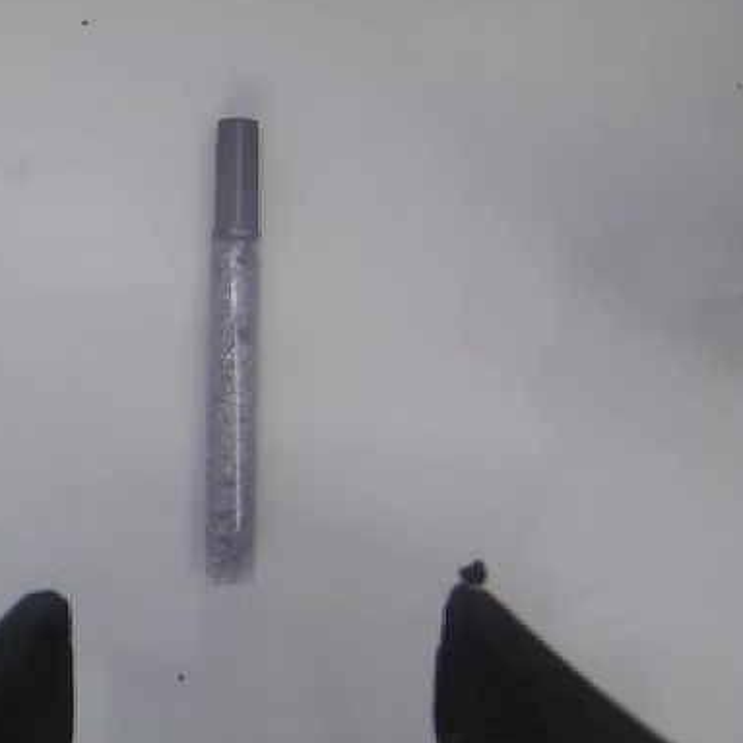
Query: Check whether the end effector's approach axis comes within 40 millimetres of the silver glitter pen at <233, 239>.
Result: yes
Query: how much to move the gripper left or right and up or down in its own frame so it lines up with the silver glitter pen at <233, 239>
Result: left: 0.5 centimetres; up: 2.5 centimetres
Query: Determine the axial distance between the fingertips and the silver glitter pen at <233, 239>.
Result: 16.2 centimetres
